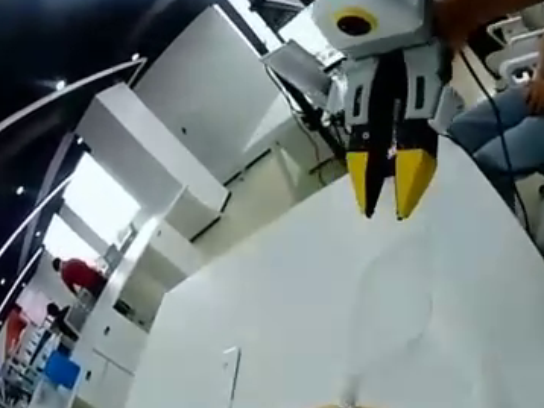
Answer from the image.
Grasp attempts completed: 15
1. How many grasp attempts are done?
15 grasp attempts have been completed.
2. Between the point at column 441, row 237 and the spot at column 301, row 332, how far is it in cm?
30 cm.
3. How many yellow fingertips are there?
Two
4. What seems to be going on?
Gripper held above a white table
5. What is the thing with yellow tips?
A robot gripper
